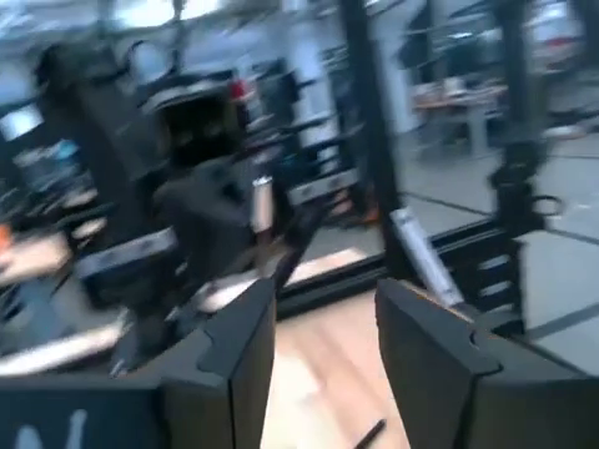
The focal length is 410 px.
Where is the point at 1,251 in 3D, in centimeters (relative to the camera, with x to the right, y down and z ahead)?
(-139.3, 12.6, 184.2)

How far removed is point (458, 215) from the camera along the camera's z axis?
324.0cm

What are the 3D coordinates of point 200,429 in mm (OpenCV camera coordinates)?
(-11, 23, 46)

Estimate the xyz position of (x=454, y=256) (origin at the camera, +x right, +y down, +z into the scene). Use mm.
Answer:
(240, 49, 629)

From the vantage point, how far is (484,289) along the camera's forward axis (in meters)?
0.646

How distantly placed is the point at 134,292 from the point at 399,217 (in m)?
0.418

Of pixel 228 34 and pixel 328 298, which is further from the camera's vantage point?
pixel 228 34

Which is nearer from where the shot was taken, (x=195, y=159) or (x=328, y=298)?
(x=195, y=159)

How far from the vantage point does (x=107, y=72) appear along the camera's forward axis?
0.397 metres

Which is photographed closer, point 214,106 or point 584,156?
point 214,106

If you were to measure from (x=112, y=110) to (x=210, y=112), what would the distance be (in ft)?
0.590

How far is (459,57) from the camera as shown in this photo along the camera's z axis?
444.1cm

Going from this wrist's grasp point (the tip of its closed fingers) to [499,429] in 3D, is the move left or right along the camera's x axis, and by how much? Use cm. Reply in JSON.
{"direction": "right", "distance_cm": 2.0}

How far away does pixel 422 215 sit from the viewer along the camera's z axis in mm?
3403

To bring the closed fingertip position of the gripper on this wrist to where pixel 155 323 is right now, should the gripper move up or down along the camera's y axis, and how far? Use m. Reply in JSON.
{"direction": "down", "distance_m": 0.109}

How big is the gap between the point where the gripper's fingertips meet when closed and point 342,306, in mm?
482

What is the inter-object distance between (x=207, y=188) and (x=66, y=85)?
0.266 m

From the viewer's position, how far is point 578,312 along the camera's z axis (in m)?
1.805

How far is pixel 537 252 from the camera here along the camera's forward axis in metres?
2.445

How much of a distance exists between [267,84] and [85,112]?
3.551m

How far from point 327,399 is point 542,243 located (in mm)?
2609

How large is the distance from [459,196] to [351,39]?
3318mm

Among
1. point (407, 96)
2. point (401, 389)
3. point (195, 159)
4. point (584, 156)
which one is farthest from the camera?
point (407, 96)

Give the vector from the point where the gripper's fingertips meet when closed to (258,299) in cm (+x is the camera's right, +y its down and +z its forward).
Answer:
(-1.7, -0.3, -2.1)

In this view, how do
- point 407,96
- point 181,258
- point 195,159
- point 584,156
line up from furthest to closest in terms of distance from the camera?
point 407,96
point 584,156
point 195,159
point 181,258

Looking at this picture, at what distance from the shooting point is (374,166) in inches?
22.36

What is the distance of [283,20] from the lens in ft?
13.832
